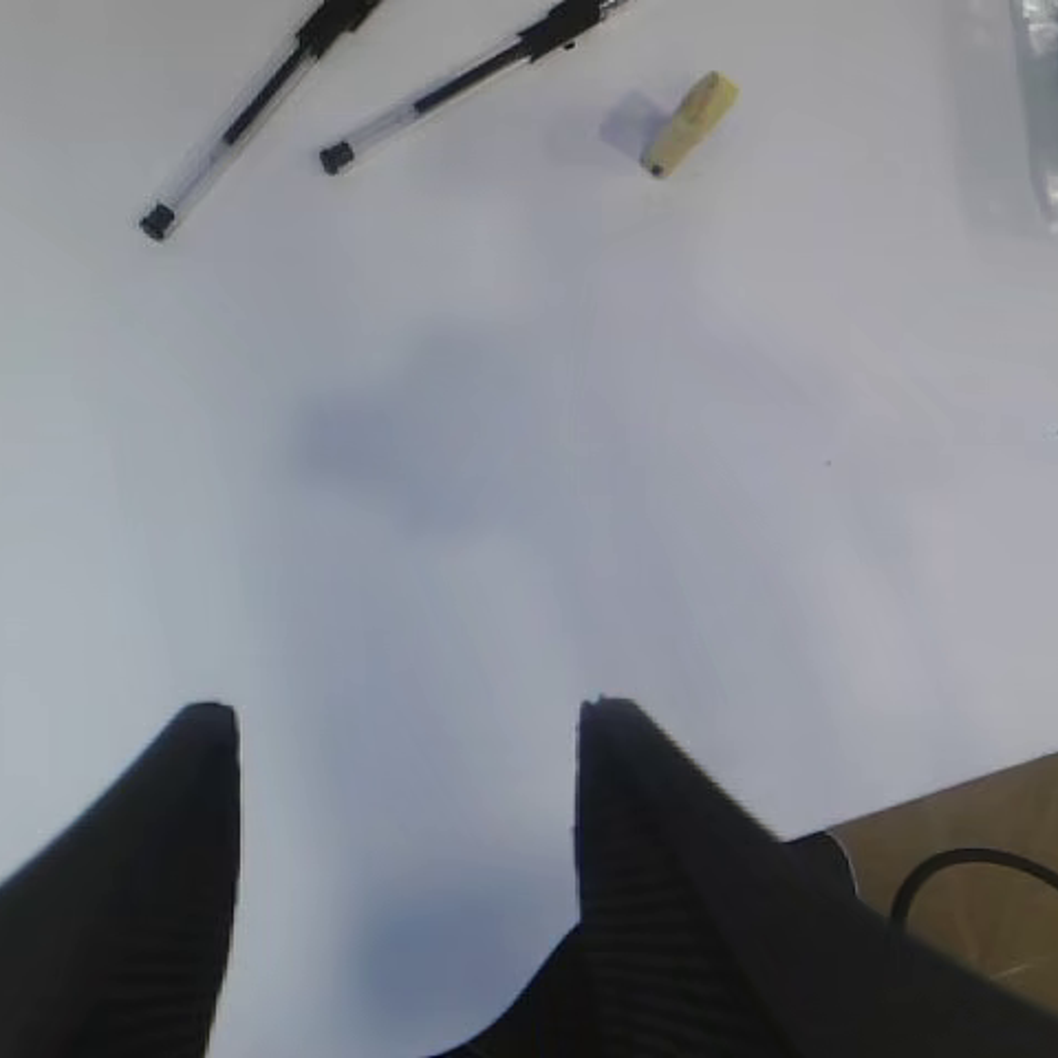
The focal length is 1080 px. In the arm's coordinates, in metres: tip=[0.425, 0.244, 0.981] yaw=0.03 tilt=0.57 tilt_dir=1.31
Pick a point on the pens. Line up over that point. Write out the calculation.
Pens: pixel (452, 91)
Going straight down, the gripper lands at: (270, 719)
Error right in the picture: about 0.054 m
Error up in the picture: about 0.209 m
Picture right, in the arm's axes = (cos(yaw), sin(yaw)) = (cos(0.03), sin(0.03)) = (1.000, 0.030)
Picture up, in the arm's axes = (-sin(yaw), cos(yaw)) = (-0.030, 1.000)
Move = error right * picture right + error up * picture up = 0.054 * (1.000, 0.030) + 0.209 * (-0.030, 1.000) = (0.048, 0.211) m
New position = tip + move = (0.425, 0.244) + (0.048, 0.211) = (0.473, 0.455) m
Length of the move = sqrt(0.048^2 + 0.211^2) = 0.216 m
Lined up already (within 0.02 m)? 0.216 >= 0.02, so no
